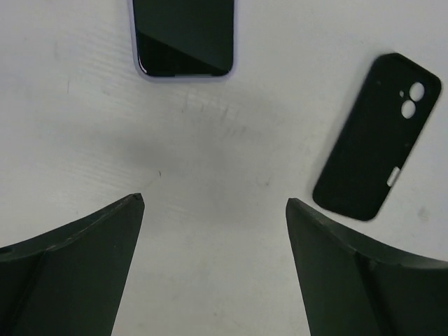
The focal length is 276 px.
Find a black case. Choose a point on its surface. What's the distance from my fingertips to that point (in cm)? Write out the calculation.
Where the fingertips would meet: pixel (213, 202), depth ≈ 14.9 cm
Black case: pixel (378, 136), depth ≈ 25.8 cm
Forward = object depth - fingertip depth = 25.8 - 14.9 = 10.9 cm
Right of the fingertips ≈ 15.2 cm
Down from the fingertips ≈ -4.9 cm
Total distance = sqrt(forward^2 + right^2 + down^2) = sqrt(10.9^2 + 15.2^2 + (-4.9)^2) = 19.3 cm
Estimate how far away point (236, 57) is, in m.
0.216
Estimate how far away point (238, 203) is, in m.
0.250
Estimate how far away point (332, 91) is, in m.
0.240
